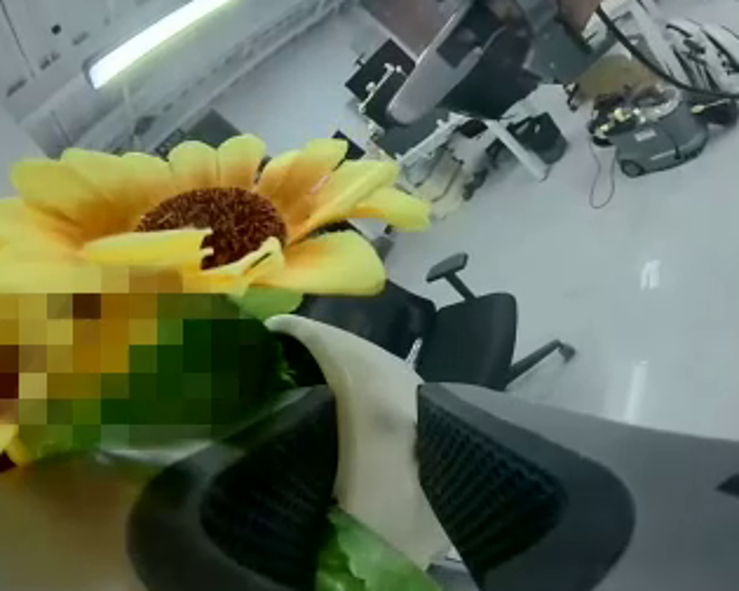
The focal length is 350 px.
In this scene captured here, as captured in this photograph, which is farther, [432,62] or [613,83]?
[613,83]

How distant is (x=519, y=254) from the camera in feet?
5.849

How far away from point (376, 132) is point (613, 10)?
1.737 metres

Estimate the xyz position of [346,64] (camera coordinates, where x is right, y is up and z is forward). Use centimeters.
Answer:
(-29.1, 262.5, 348.3)

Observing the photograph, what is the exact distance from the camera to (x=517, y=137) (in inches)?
76.61

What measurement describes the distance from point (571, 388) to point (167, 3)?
290.0 cm

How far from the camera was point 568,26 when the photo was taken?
0.632ft

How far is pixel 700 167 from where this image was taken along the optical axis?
1022 mm

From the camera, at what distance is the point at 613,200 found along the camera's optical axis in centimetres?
138.2

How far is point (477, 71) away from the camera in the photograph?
21.9cm

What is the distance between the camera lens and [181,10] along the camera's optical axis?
3.983ft

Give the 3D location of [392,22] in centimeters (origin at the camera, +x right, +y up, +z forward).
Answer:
(26.8, 324.9, 342.6)

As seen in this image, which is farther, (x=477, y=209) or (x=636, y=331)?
(x=477, y=209)

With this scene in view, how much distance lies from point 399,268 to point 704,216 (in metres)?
2.214

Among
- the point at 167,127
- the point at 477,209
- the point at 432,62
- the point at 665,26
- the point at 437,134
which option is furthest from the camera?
the point at 167,127

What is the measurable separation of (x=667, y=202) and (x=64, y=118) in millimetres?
3270

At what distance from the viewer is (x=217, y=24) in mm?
2108

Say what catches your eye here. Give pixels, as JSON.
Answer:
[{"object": "sunflower", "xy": [212, 223]}]
